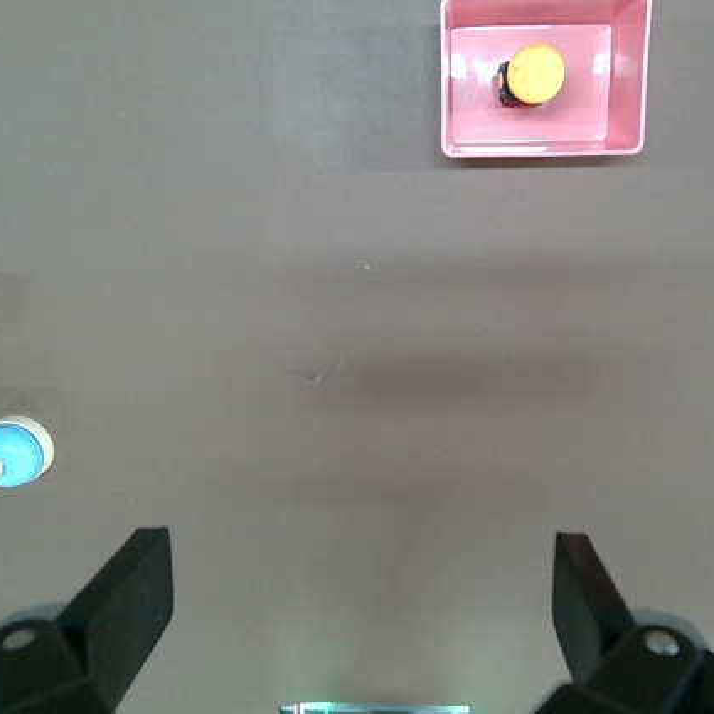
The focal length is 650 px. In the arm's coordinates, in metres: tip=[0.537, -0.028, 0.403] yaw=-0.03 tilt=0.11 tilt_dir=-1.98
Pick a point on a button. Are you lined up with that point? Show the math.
Button: pixel (536, 73)
Going straight down, the gripper lands at: (412, 281)
Gap right in the image ~ 0.087 m
Gap up in the image ~ 0.158 m
Image right, in the arm's axes = (cos(yaw), sin(yaw)) = (cos(-0.03), sin(-0.03)) = (1.000, -0.030)
Image up, in the arm's axes = (-sin(yaw), cos(yaw)) = (0.030, 1.000)
Move = gap right * image right + gap up * image up = 0.087 * (1.000, -0.030) + 0.158 * (0.030, 1.000) = (0.092, 0.155) m
Goal = tip + move = (0.537, -0.028) + (0.092, 0.155) = (0.629, 0.127) m
Length of the move = sqrt(0.092**2 + 0.155**2) = 0.180 m
Lined up (within 0.02 m)? 0.180 >= 0.02, so no
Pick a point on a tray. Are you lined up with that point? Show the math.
Tray: pixel (543, 149)
Going straight down, the gripper lands at: (412, 281)
Gap right in the image ~ 0.103 m
Gap up in the image ~ 0.109 m
Image right, in the arm's axes = (cos(yaw), sin(yaw)) = (cos(-0.03), sin(-0.03)) = (1.000, -0.030)
Image up, in the arm's axes = (-sin(yaw), cos(yaw)) = (0.030, 1.000)
Move = gap right * image right + gap up * image up = 0.103 * (1.000, -0.030) + 0.109 * (0.030, 1.000) = (0.106, 0.106) m
Goal = tip + move = (0.537, -0.028) + (0.106, 0.106) = (0.643, 0.078) m
Length of the move = sqrt(0.106**2 + 0.106**2) = 0.150 m
Lined up (within 0.02 m)? 0.150 >= 0.02, so no
